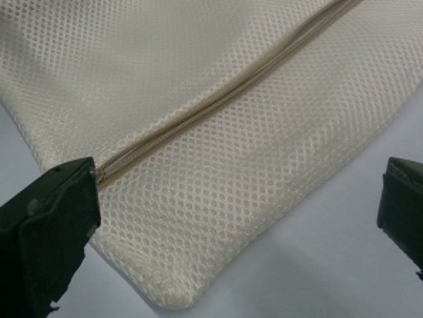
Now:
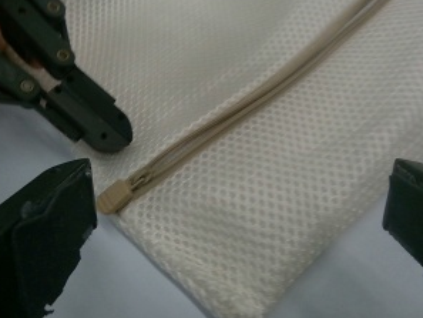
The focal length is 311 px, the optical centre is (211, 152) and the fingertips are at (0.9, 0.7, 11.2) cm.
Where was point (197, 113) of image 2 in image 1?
[148, 121]
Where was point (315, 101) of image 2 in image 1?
[254, 113]
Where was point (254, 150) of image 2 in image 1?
[196, 154]
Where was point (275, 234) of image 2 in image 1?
[208, 227]
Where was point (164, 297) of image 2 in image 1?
[108, 285]
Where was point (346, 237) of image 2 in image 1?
[276, 230]
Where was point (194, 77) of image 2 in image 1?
[150, 90]
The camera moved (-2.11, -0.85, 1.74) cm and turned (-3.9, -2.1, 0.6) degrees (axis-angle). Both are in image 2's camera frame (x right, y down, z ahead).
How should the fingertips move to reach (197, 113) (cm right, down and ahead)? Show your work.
Same point in image 1: (148, 121)
Lens distortion: small
Corrected for the turn = (148, 121) rotated by (3.9, 2.1, -0.6) degrees = (159, 100)
Disparity in x = 159 − 197 = -38 px
Pixels from centre = 159 − 211 = -52 px
Depth = (focal length × move right − pixels from centre × move ahead) / disparity = (311 × (-2.11) − (-52) × 1.74) / (-38) = (-656.21 − (-90.48)) / (-38) = -565.73 / (-38) = 14.9 cm
Right of the camera = (x − centre x) × depth / focal length = (197 − 211) × 14.9 / 311 = -0.7 cm
Down from the camera = (y − centre y) × depth / focal length = (113 − 152) × 14.9 / 311 = -1.9 cm
From the fingertips = (right, down, depth) − fingertips = (-0.7, -1.9, 14.9) − (0.9, 0.7, 11.2) = (-1.6, -2.6, 3.7) cm
Would closing now pinch that exact spot? no
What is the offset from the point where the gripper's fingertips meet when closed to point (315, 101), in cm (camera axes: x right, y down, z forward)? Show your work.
Same point in image 1: (254, 113)
Lens distortion: small
Corrected for the turn = (254, 113) rotated by (3.9, 2.1, -0.6) degrees = (266, 90)
Disparity in x = 266 − 315 = -49 px
Pixels from centre = 266 − 211 = 55 px
Depth = (focal length × move right − pixels from centre × move ahead) / disparity = (311 × (-2.11) − 55 × 1.74) / (-49) = (-656.21 − 95.7) / (-49) = -751.91 / (-49) = 15.3 cm
Right of the camera = (x − centre x) × depth / focal length = (315 − 211) × 15.3 / 311 = 5.1 cm
Down from the camera = (y − centre y) × depth / focal length = (101 − 152) × 15.3 / 311 = -2.5 cm
From the fingertips = (right, down, depth) − fingertips = (5.1, -2.5, 15.3) − (0.9, 0.7, 11.2) = (4.2, -3.2, 4.1) cm
Would closing now pinch that exact spot? no
